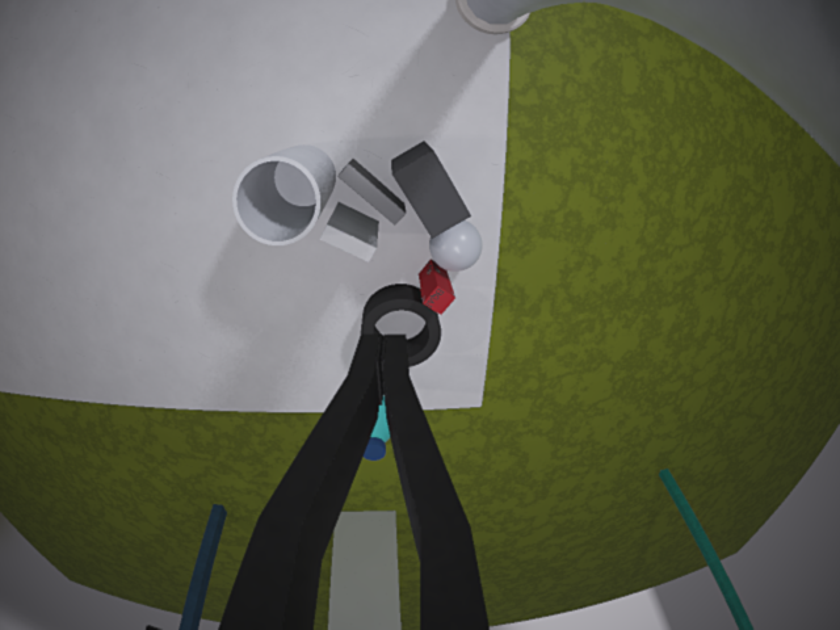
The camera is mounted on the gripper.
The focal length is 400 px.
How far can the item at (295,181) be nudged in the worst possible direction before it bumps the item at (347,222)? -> 1.1 cm
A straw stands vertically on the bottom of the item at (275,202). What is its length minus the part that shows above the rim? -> 13.3 cm
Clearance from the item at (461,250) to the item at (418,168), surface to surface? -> 1.7 cm
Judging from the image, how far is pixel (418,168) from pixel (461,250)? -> 12.6 cm
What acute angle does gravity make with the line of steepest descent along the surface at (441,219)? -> 90°
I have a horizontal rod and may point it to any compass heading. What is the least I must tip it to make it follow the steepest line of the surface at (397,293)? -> 89°
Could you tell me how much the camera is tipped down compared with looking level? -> 60°
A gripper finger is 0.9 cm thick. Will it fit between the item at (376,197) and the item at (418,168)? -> Yes
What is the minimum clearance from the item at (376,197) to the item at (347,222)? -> 2.0 cm
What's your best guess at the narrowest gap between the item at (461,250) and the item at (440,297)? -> 0.8 cm
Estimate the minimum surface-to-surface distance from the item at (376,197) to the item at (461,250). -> 4.4 cm
